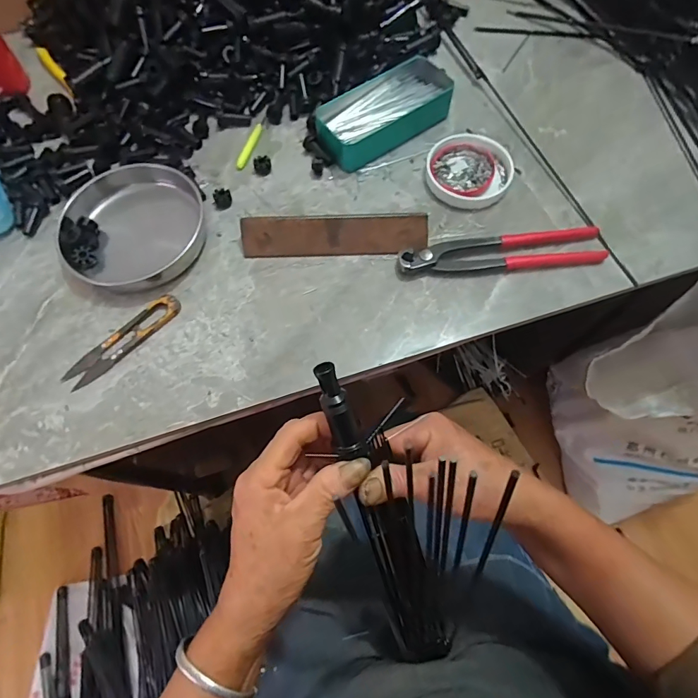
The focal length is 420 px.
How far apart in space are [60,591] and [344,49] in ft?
4.151

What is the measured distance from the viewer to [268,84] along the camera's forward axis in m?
0.510

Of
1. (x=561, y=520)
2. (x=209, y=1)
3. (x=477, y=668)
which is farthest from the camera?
(x=209, y=1)

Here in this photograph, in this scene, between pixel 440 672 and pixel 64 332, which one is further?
pixel 64 332

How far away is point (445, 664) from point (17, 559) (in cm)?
114.1

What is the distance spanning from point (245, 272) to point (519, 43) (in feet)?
1.567

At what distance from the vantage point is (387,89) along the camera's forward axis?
1.594 feet

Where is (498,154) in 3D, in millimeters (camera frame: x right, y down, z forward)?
(163, -212, 456)

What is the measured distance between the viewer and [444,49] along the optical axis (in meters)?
0.542

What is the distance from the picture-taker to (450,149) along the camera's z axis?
468 millimetres

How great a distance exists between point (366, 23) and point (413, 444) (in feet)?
1.750

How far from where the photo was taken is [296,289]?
1.336 feet

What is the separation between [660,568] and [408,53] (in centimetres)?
58.7

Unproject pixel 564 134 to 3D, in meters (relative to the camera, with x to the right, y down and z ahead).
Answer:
(0.250, -0.248, 0.484)

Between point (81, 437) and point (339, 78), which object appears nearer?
point (81, 437)

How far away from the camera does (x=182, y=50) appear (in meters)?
0.503

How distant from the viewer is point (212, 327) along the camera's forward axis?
15.51 inches

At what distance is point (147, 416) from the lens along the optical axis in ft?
1.185

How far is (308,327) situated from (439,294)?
0.129 m

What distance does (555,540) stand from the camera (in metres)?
0.276

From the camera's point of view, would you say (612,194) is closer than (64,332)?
No

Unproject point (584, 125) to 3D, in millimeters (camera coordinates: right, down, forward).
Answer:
(275, -261, 491)

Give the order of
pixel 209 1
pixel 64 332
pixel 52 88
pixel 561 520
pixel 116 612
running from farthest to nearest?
pixel 116 612
pixel 52 88
pixel 209 1
pixel 64 332
pixel 561 520
